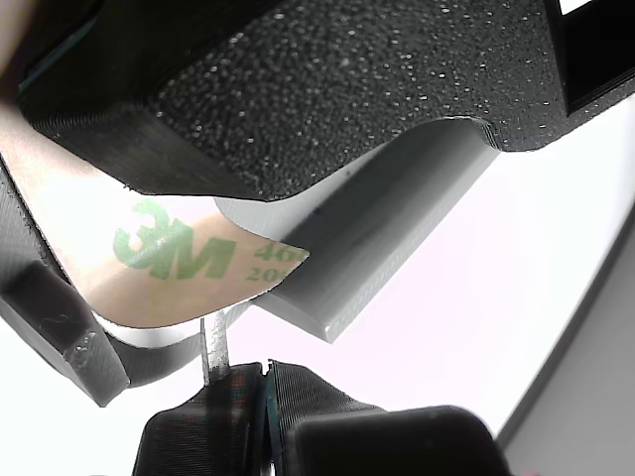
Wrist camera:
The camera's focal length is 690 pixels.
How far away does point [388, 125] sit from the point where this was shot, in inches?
The depth is 3.4 in.
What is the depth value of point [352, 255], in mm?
Somewhere near 144 mm.
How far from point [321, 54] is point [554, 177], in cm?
The distance is about 42.0 cm.
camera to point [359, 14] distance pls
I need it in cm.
About 6.6 cm.
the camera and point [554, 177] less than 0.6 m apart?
yes
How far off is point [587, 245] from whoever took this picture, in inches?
I'd estimate 24.1 in.
